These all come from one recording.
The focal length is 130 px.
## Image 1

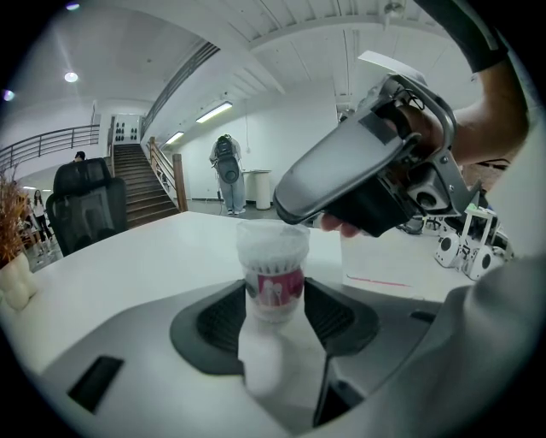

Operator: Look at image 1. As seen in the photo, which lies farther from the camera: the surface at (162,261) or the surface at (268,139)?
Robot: surface at (268,139)
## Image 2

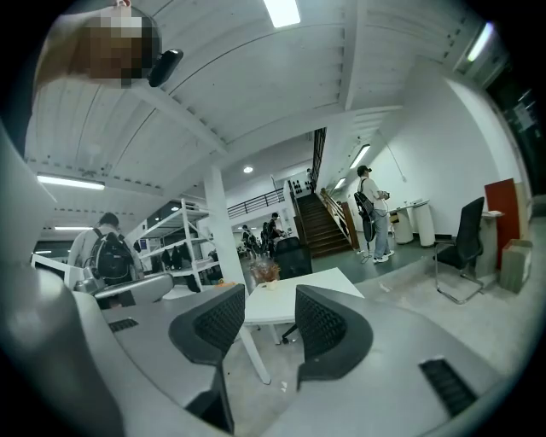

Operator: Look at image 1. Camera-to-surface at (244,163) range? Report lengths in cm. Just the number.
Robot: 293
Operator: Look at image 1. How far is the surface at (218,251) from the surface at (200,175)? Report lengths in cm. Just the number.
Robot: 447
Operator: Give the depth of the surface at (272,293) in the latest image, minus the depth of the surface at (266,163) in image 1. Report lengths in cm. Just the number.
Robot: -171
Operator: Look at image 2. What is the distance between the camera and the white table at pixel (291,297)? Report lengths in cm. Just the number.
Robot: 84
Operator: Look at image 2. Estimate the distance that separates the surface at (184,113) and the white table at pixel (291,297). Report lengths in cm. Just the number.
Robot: 210
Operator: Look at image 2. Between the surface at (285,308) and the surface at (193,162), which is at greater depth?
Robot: surface at (193,162)
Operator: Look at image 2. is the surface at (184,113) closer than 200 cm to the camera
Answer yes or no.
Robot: yes
